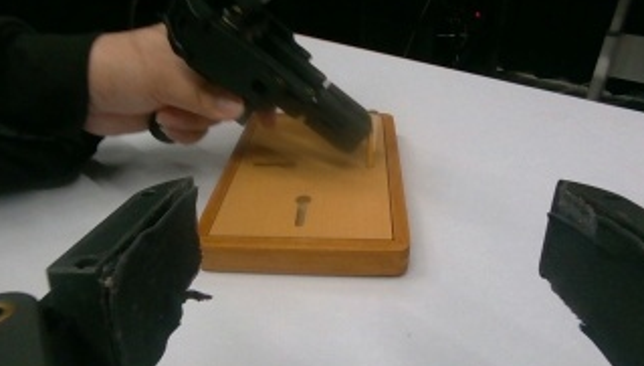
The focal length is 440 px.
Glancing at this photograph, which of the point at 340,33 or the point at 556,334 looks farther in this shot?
the point at 340,33

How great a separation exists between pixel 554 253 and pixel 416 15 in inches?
65.44

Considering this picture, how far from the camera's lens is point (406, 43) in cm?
166.6

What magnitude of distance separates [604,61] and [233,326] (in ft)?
5.81

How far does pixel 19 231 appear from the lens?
0.29 meters

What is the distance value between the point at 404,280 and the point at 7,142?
27.0 centimetres

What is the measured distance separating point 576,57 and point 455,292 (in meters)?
1.73

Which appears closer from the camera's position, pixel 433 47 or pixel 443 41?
pixel 433 47

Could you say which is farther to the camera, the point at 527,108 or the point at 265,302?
the point at 527,108

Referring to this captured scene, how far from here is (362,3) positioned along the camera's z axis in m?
1.67

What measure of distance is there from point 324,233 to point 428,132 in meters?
0.18

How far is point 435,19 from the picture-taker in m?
1.63

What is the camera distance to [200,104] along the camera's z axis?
0.902 ft

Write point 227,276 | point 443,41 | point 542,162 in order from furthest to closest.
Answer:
point 443,41, point 542,162, point 227,276

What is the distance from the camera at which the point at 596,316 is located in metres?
0.08

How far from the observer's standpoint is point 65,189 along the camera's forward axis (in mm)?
327

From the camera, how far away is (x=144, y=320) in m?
0.07

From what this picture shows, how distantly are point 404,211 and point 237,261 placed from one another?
0.10 m

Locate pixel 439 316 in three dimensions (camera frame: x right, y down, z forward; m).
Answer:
(0.059, 0.067, 0.220)

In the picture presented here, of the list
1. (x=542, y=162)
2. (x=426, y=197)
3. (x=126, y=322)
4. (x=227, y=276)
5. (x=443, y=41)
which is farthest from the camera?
(x=443, y=41)

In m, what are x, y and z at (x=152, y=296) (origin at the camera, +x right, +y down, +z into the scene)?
(-0.029, 0.019, 0.075)

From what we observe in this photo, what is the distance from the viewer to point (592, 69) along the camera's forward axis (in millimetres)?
1621

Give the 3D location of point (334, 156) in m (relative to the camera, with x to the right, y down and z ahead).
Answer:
(0.009, -0.019, 0.322)
